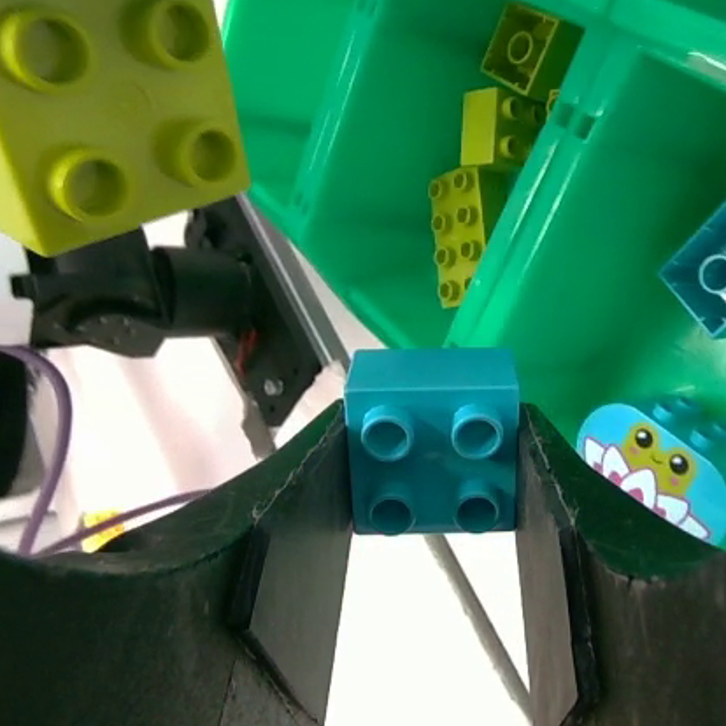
If you convert top-origin pixel y to y-up coordinates using y' = height - y, which has the smaller y', the yellow-green lego seen at column 83, row 81 or the blue lego seen at column 434, row 414?
(1) the blue lego
(2) the yellow-green lego

(1) the blue lego

After turning this image 90 degrees to the left, is the yellow-green lego seen at column 83, row 81 in the bottom or top half?
(1) bottom
(2) top

(1) bottom

